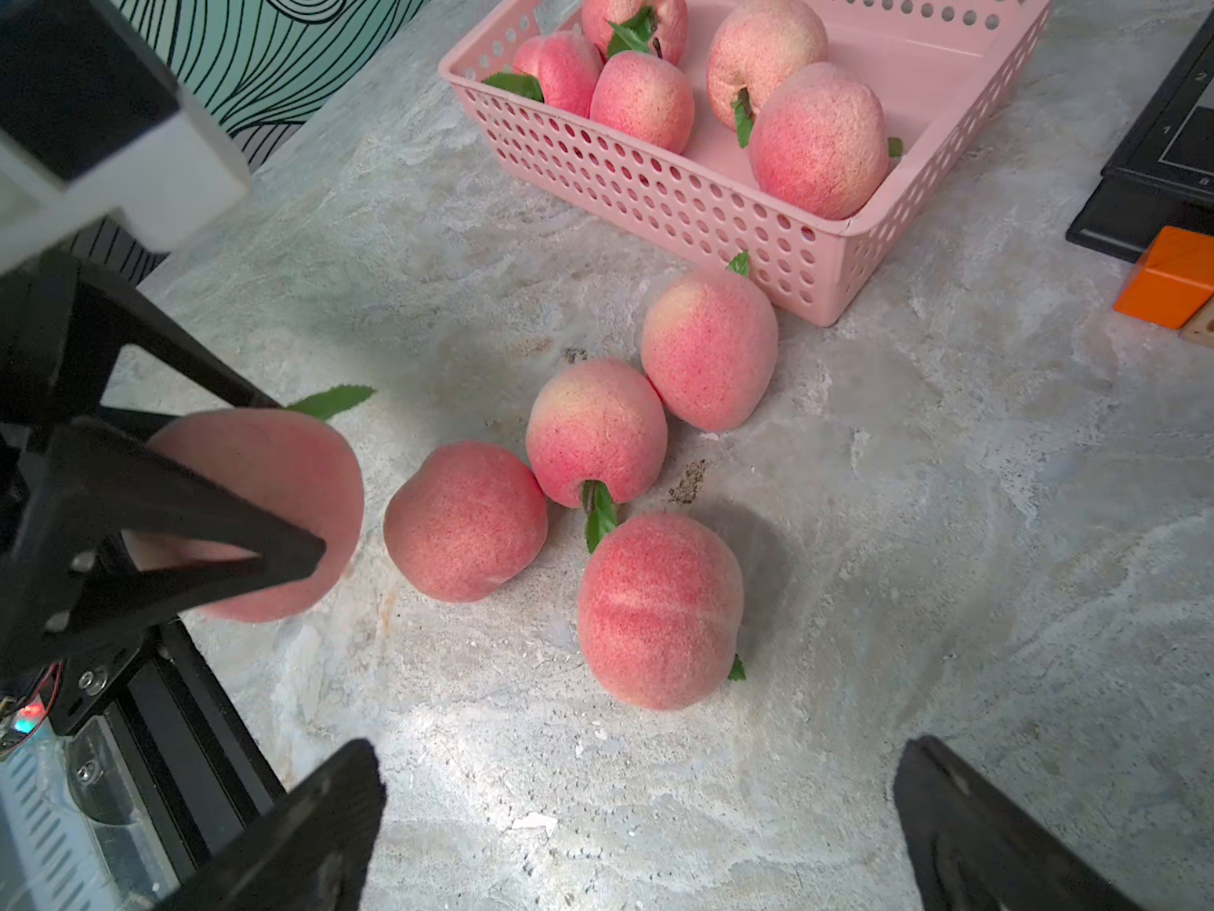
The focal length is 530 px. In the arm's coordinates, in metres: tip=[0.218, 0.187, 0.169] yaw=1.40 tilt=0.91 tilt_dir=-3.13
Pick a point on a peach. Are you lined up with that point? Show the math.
Peach: at (660, 589)
Spot straight below the gripper: (714, 741)
Gap right in the picture ≈ -0.012 m
Gap up in the picture ≈ 0.052 m
Picture right, in the arm's axes = (cos(yaw), sin(yaw)) = (cos(1.40), sin(1.40)) = (0.170, 0.985)
Picture up, in the arm's axes = (-sin(yaw), cos(yaw)) = (-0.985, 0.170)
Move = gap right × picture right + gap up × picture up = -0.012 × (0.170, 0.985) + 0.052 × (-0.985, 0.170) = (-0.053, -0.003) m
New position = tip + move = (0.218, 0.187) + (-0.053, -0.003) = (0.165, 0.184) m
Distance to move = √((-0.053)² + (-0.003)²) = 0.053 m
Lined up (within 0.02 m)? 0.053 ≥ 0.02, so no
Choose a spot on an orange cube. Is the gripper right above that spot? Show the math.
Orange cube: at (1177, 276)
Spot straight below the gripper: (714, 741)
Gap right in the picture ≈ 0.231 m
Gap up in the picture ≈ 0.187 m
Picture right, in the arm's axes = (cos(yaw), sin(yaw)) = (cos(1.40), sin(1.40)) = (0.170, 0.985)
Picture up, in the arm's axes = (-sin(yaw), cos(yaw)) = (-0.985, 0.170)
Move = gap right × picture right + gap up × picture up = 0.231 × (0.170, 0.985) + 0.187 × (-0.985, 0.170) = (-0.145, 0.259) m
New position = tip + move = (0.218, 0.187) + (-0.145, 0.259) = (0.073, 0.446) m
Distance to move = √((-0.145)² + 0.259²) = 0.297 m
Lined up (within 0.02 m)? 0.297 ≥ 0.02, so no
